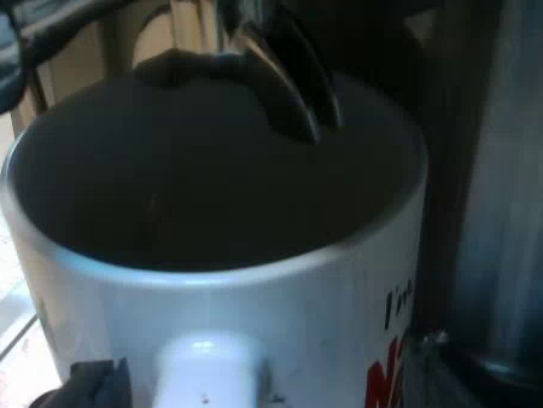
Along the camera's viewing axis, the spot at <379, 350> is 144mm out.
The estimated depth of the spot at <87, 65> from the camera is 197mm.
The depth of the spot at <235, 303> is 119mm.
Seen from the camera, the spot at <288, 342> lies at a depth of 125mm.
